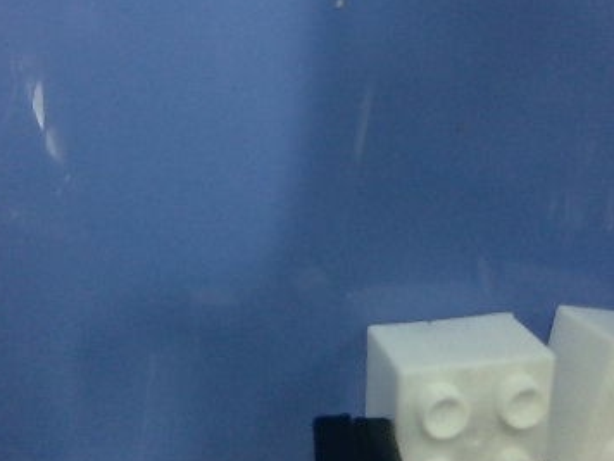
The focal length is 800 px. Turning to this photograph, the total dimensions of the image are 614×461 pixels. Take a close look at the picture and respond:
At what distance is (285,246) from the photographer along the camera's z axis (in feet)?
0.52

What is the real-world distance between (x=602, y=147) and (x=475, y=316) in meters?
0.04

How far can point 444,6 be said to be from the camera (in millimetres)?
150

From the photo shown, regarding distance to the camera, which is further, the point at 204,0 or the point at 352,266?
the point at 352,266

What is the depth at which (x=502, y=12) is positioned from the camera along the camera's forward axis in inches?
6.02

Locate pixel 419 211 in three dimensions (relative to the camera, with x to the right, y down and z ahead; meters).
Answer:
(0.023, -0.004, 0.162)

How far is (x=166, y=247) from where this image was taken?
0.15 metres

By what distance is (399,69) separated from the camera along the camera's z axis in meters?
0.15

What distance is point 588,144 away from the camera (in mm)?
166

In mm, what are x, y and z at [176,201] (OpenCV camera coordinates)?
(-24, -6, 149)

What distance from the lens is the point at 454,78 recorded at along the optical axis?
155 mm

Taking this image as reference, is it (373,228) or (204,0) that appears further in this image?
(373,228)

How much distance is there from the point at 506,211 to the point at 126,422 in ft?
0.29

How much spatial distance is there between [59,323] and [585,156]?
0.11m

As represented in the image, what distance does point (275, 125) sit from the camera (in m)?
0.15

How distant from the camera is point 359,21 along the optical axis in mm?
147

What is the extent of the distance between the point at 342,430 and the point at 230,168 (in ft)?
0.17

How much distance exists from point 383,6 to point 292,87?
0.02m

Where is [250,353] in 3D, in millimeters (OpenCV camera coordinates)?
(-11, 25, 163)

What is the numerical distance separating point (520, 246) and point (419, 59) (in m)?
0.05

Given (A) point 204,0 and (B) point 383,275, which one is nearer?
(A) point 204,0
